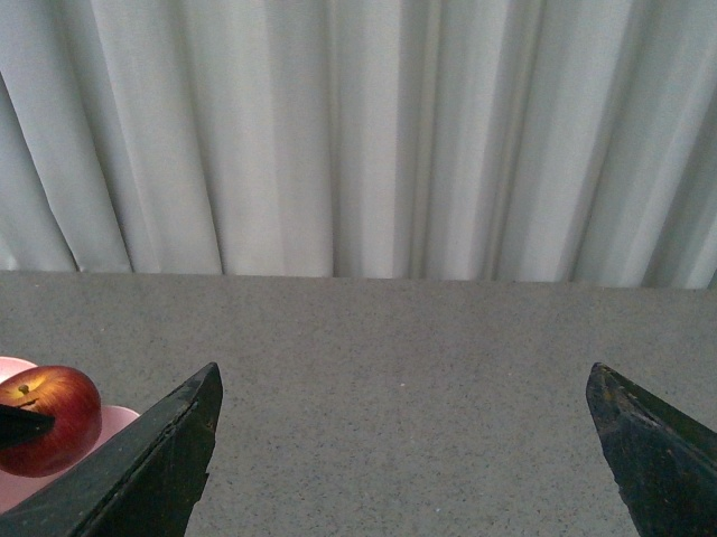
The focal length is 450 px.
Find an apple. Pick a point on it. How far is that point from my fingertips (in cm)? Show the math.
Where the fingertips would meet: pixel (394, 374), depth ≈ 10.0 cm
Apple: pixel (61, 392), depth ≈ 28.7 cm
Ahead = object depth - fingertip depth = 28.7 - 10.0 = 18.7 cm
Right of the fingertips ≈ -20.1 cm
Down from the fingertips ≈ 5.4 cm
Straight-line distance = √(ahead² + right² + down²) = √(18.7² + (-20.1)² + 5.4²) = 28.0 cm
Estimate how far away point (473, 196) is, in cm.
64.3
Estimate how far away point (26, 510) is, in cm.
6.1
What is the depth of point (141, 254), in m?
0.696
